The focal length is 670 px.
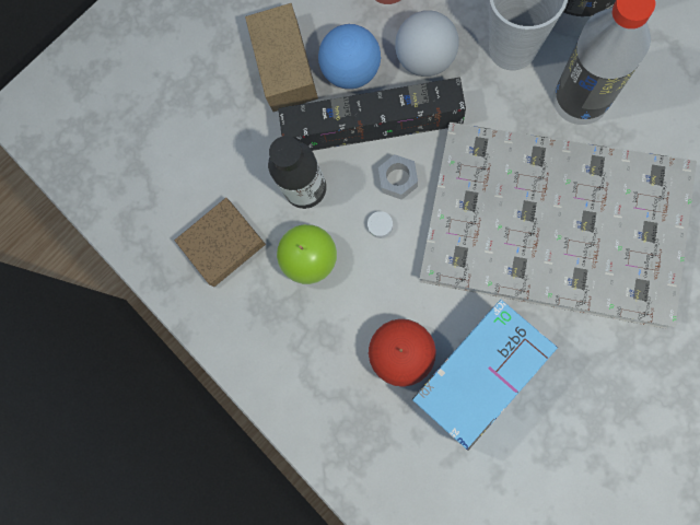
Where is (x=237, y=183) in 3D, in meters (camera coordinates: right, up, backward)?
(-0.123, 0.087, -0.735)

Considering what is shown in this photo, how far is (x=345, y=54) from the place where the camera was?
2.235 ft

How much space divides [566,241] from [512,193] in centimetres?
7.1

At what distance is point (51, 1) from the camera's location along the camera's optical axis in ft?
2.814

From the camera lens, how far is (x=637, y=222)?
0.662 m

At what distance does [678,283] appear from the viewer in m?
0.647

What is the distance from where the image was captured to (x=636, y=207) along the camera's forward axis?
2.181 feet

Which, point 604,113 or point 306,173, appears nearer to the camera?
point 306,173

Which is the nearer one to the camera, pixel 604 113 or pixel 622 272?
pixel 622 272

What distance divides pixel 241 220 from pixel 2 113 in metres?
0.327

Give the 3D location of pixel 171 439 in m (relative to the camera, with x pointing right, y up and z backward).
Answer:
(-0.278, -0.274, -1.036)

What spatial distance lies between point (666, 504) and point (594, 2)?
490 mm

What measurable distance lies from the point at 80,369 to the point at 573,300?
0.693m

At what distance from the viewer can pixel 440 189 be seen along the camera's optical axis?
687 millimetres

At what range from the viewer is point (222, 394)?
57.01 inches

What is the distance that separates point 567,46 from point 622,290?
10.77 inches

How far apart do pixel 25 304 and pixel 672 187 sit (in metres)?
0.877

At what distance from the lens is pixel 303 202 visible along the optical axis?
0.700 metres

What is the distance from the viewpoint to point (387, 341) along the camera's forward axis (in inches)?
24.81

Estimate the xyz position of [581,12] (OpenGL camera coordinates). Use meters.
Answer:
(0.235, 0.254, -0.683)
